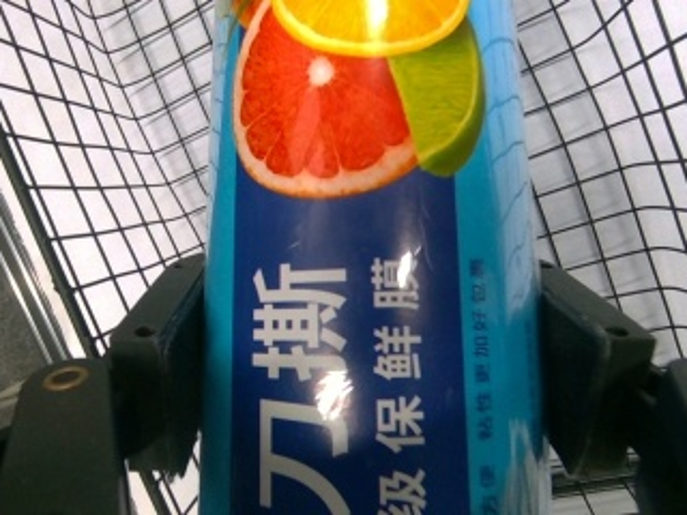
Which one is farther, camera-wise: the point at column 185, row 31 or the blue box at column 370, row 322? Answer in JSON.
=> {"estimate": "point at column 185, row 31"}
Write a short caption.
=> Gripper holding a package over a wire basket
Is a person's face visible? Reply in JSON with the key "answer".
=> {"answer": "no"}
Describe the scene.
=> A dark gripper holds a shiny blue package printed with citrus fruit slices and white Chinese characters. Behind it is a black wire mesh basket, with a pale surface showing through the gaps.
